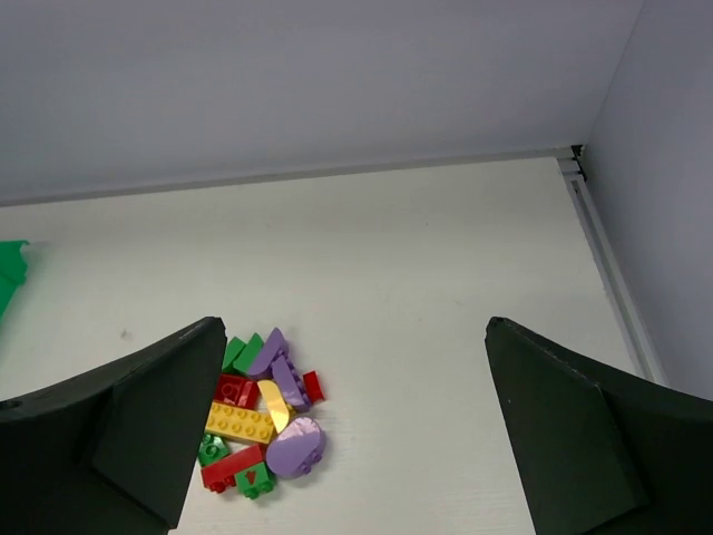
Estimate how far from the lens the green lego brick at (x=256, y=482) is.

Around 43.0 centimetres.

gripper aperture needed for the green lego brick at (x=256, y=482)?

3.4 centimetres wide.

